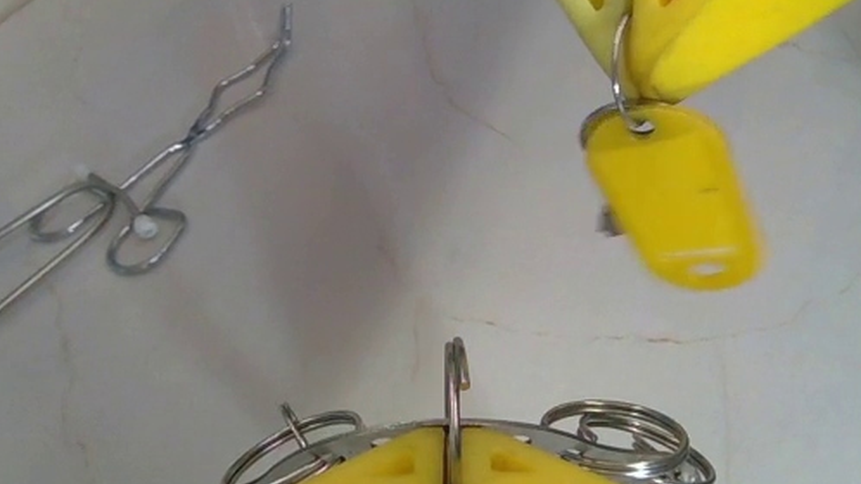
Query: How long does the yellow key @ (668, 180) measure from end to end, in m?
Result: 0.029
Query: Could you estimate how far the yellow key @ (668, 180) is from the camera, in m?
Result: 0.100
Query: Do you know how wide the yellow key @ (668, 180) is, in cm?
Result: 1.9
